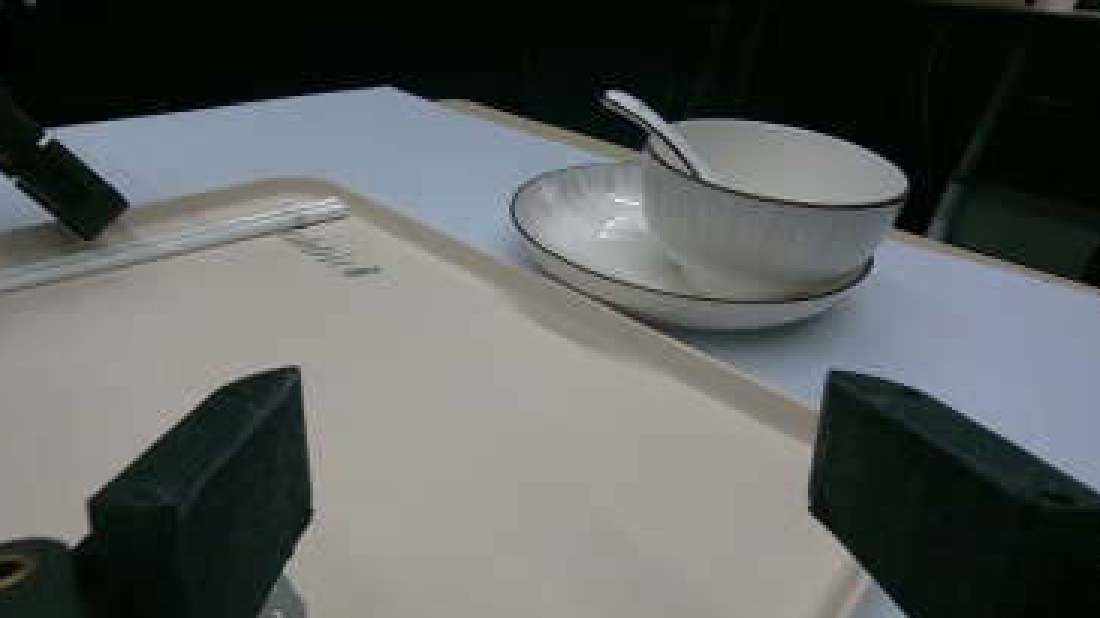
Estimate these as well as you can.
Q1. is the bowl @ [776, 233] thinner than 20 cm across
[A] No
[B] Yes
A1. B

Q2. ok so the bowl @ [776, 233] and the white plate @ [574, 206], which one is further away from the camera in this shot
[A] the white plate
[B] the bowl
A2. A

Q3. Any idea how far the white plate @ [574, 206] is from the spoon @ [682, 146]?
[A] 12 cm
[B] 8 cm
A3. B

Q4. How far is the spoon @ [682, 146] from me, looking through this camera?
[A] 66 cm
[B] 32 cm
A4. B

